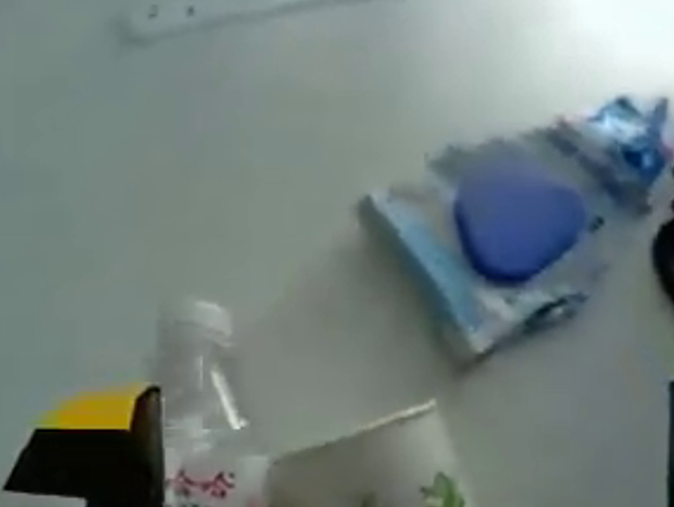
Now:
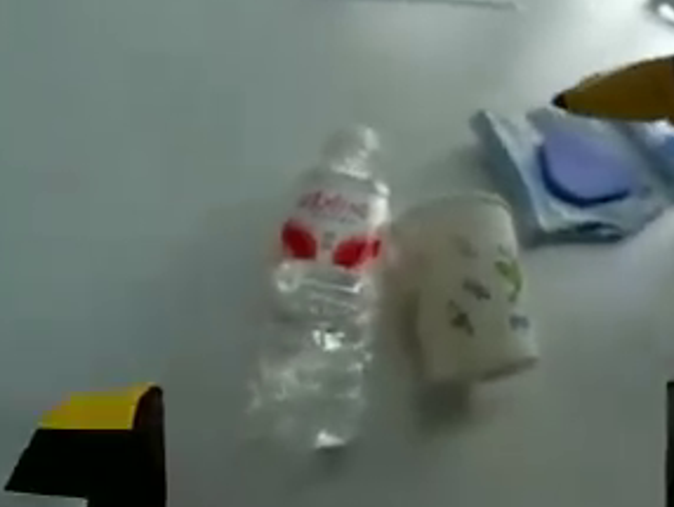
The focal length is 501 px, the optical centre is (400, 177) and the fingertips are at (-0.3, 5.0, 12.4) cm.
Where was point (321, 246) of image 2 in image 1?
out of view
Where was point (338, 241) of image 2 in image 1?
out of view
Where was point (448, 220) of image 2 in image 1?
[344, 470]
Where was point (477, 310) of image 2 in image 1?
out of view
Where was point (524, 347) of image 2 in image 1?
out of view
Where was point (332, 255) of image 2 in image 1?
out of view
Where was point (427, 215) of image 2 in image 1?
[315, 464]
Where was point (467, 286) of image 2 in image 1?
out of view
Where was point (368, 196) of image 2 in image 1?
[235, 459]
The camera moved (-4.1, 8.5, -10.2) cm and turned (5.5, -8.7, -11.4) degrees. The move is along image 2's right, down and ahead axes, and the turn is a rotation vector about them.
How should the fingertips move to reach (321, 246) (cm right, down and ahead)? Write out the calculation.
Same point in image 1: out of view, so can't triangulate
Estimated depth ≈ 21.3 cm
Right of the camera = (x - centre x) · depth / focal length = (321 - 400) · 21.3 / 501 = -3.4 cm
Down from the camera = (y - centre y) · depth / focal length = (246 - 177) · 21.3 / 501 = 2.9 cm
Offset = (right, down, depth) - fingertips = (-3.4, 2.9, 21.3) - (-0.3, 5.0, 12.4) = (-3.1, -2.1, 8.9) cm
Is that point where the fingertips would close? no
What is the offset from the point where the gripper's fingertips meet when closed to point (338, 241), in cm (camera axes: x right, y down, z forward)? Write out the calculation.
Same point in image 1: out of view, so can't triangulate
Estimated depth ≈ 21.7 cm
Right of the camera = (x - centre x) · depth / focal length = (338 - 400) · 21.7 / 501 = -2.7 cm
Down from the camera = (y - centre y) · depth / focal length = (241 - 177) · 21.7 / 501 = 2.8 cm
Offset = (right, down, depth) - fingertips = (-2.7, 2.8, 21.7) - (-0.3, 5.0, 12.4) = (-2.4, -2.2, 9.3) cm
Is that point where the fingertips would close? no
